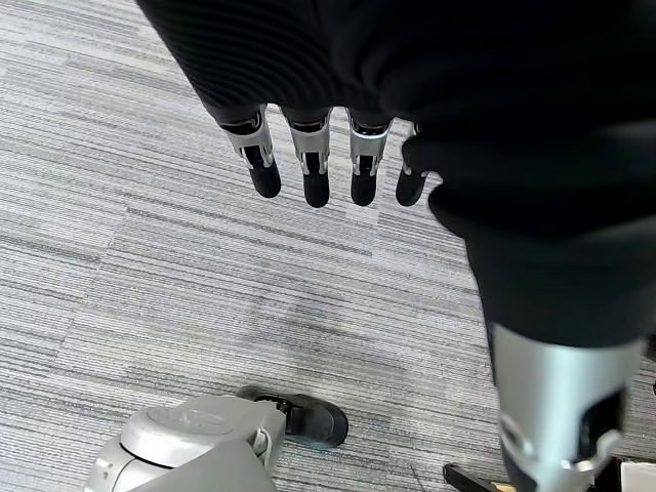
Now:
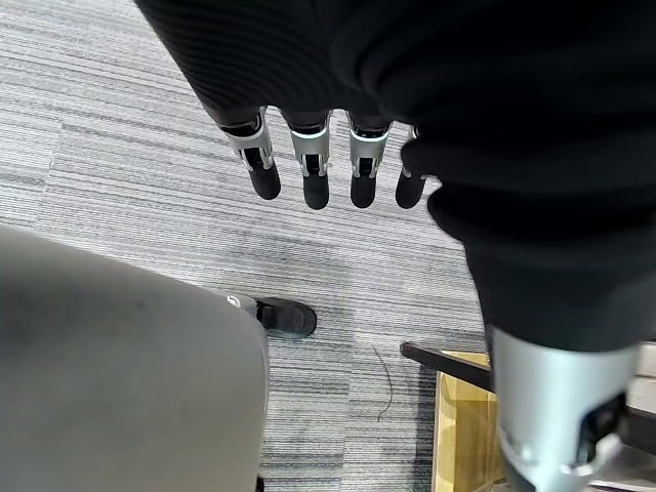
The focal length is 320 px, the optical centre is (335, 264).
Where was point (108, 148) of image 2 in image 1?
[164, 231]
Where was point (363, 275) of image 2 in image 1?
[401, 374]
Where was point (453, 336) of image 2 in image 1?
hidden
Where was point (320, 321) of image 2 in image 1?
[351, 428]
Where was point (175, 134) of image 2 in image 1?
[228, 221]
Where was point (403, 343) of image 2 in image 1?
[446, 465]
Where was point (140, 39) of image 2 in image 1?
[209, 138]
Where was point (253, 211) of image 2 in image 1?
[291, 297]
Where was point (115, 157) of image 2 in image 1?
[170, 240]
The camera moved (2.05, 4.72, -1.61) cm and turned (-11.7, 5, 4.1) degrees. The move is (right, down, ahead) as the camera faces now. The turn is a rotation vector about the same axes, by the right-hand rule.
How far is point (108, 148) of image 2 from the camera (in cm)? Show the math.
In image 1: (164, 231)
Lens distortion: small
With the camera's turn undone = (164, 231) rotated by (11.7, -5, -4.1) degrees = (114, 174)
Parallax in y = 174 - 148 = 26 px
Pixels from centre = 174 - 264 = -90 px
Depth = (focal length · move down - pixels from centre · move ahead) / parallax = (320 · 4.72 - (-90) · (-1.61)) / 26 = (1510.4 - 144.9) / 26 = 1365.5 / 26 = 52.5 cm
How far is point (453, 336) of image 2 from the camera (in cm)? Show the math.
In image 1: hidden, so can't triangulate
Estimated depth ≈ 62.5 cm
